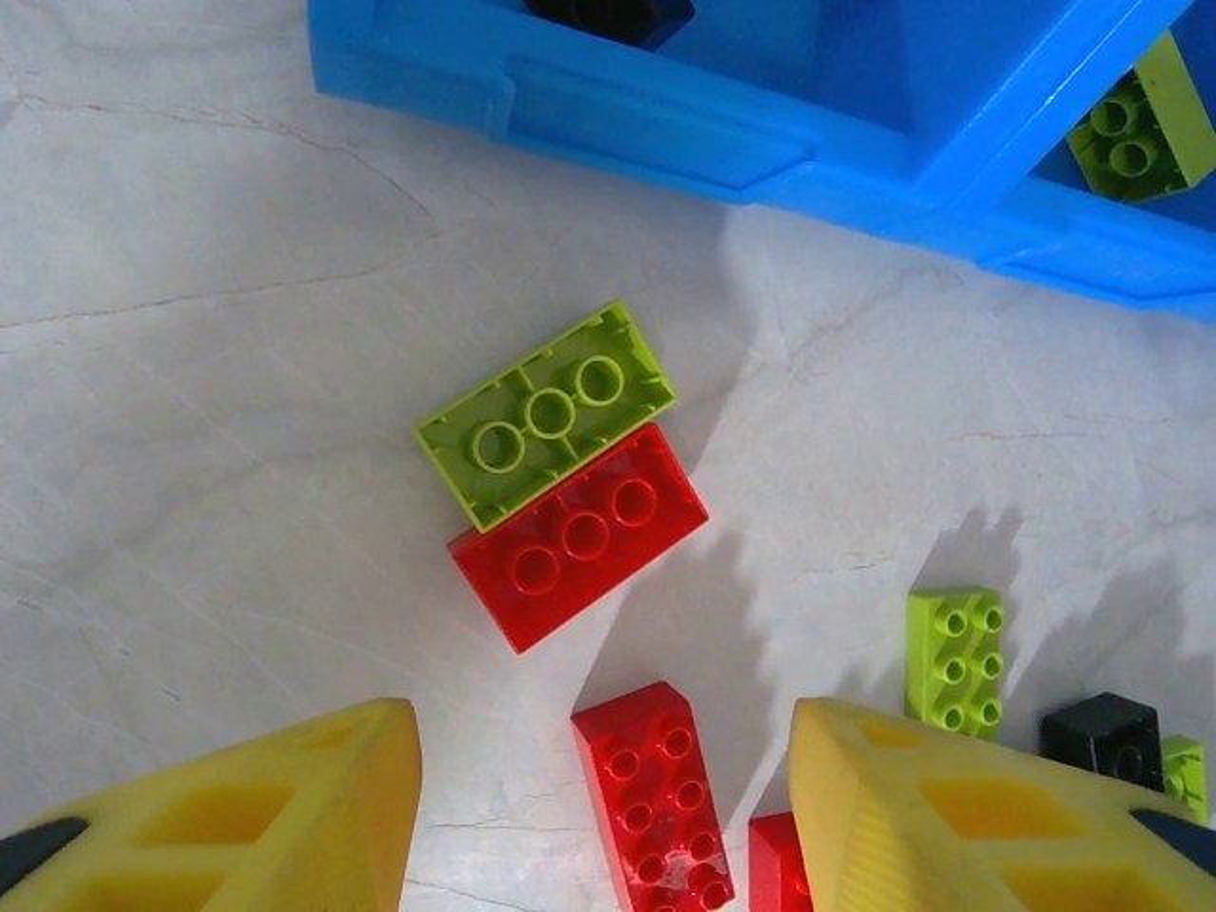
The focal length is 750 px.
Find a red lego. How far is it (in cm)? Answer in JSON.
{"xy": [639, 749], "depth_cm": 20.7}
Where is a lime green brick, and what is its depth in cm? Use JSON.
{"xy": [584, 390], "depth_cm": 20.0}
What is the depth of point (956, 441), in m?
0.259
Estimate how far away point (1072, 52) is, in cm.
15.1
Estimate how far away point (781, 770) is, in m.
0.244
